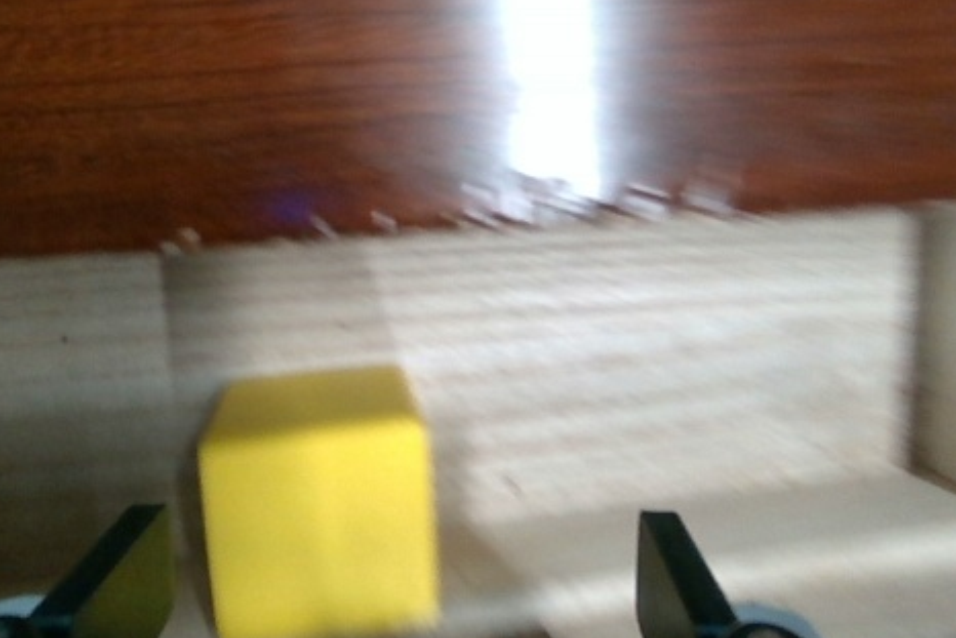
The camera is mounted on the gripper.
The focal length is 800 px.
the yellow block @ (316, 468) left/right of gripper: left
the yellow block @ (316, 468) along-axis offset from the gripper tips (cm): 1.3
